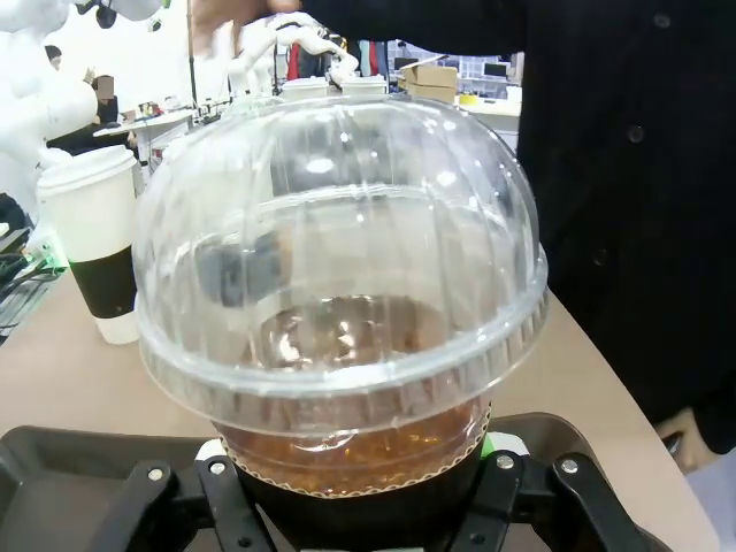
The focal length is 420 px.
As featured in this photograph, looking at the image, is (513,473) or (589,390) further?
(589,390)

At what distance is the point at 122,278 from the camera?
0.999ft

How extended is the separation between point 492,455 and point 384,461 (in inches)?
1.43

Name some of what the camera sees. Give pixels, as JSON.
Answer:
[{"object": "ribbed see-through dome", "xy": [345, 230]}]

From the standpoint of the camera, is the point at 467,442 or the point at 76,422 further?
the point at 76,422

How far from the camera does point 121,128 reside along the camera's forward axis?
2009 mm

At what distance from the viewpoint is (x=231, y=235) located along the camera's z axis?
75mm

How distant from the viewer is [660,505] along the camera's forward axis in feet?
0.614

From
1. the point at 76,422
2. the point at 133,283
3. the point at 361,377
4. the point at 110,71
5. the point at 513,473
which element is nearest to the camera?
the point at 361,377

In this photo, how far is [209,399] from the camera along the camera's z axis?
2.81 inches

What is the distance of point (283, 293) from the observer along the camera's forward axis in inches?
2.93

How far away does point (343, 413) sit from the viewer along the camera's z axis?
0.068 m

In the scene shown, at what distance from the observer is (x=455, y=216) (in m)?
0.077

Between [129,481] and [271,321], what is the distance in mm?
62

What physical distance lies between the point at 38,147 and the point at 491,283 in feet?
2.968

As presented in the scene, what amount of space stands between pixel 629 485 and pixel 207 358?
260 millimetres

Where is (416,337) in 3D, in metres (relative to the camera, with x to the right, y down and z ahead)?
(0.008, 0.009, 0.074)

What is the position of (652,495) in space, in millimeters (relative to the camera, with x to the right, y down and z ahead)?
(179, 132, 195)
